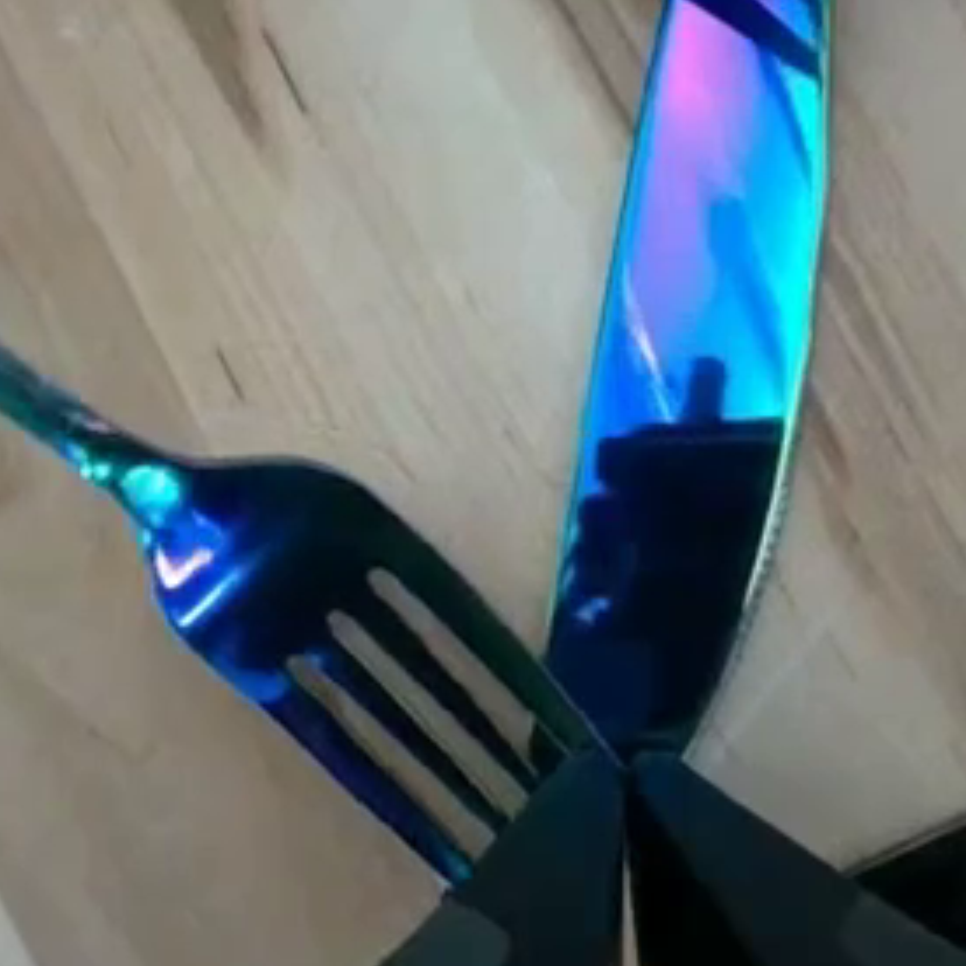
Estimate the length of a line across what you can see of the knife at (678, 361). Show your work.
True size ~ 2.0 cm
Edge pixels: (597, 347), (801, 382)
Size in pixels = sqrt((801 - 597)**2 + (382 - 347)**2) = 207 px
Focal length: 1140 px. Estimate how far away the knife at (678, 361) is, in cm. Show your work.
Distance from the camera = focal length * true size / size in pixels = 1140 * 2.0 / 207 = 11.0 cm
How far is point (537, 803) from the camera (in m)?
0.091
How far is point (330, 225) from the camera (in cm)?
11.6
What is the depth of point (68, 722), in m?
0.120
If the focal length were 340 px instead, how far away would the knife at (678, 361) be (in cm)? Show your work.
Distance from the camera = focal length * true size / size in pixels = 340 * 2.0 / 207 = 3.3 cm
